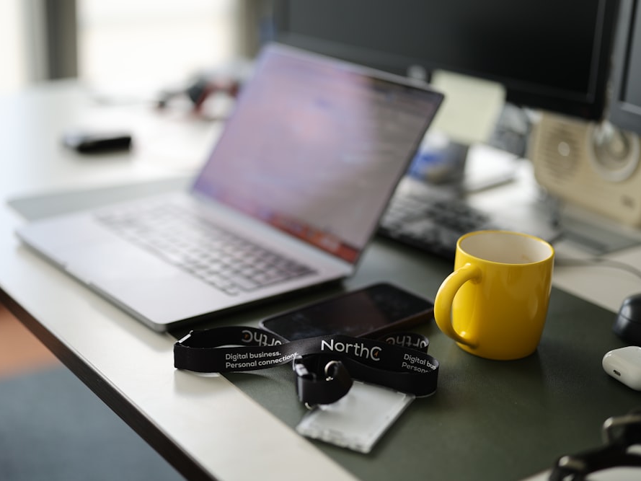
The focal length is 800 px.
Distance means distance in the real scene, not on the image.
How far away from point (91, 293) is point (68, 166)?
1.70 feet

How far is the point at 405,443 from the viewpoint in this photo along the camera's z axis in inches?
24.2

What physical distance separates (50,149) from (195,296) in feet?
2.29

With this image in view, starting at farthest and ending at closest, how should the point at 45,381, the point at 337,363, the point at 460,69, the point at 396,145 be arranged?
the point at 45,381, the point at 460,69, the point at 396,145, the point at 337,363

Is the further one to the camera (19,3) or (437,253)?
(19,3)

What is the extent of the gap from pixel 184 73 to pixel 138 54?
0.19 metres

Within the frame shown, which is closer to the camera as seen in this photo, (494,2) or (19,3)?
(494,2)

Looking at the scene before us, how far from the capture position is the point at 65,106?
66.5 inches

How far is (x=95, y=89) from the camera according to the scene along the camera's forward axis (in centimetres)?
187

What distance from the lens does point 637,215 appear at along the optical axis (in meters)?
1.07

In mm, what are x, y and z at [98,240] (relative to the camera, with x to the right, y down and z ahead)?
(-272, 0, 984)

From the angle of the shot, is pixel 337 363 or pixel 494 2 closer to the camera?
pixel 337 363

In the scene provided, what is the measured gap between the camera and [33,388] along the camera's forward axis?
78.2 inches

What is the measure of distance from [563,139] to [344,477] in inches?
28.4

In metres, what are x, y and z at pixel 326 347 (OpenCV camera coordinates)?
(0.01, 0.09, 0.71)

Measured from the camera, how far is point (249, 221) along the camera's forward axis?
106 cm

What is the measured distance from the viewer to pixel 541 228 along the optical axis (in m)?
1.06

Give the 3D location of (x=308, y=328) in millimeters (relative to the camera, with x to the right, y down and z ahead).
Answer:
(-11, 85, 780)

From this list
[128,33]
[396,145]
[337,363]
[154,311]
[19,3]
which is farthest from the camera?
[128,33]

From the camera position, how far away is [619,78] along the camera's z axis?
37.0 inches

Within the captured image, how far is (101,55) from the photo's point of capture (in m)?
2.77

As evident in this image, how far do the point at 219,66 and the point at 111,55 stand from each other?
1.09 meters

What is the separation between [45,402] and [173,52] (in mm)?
1574
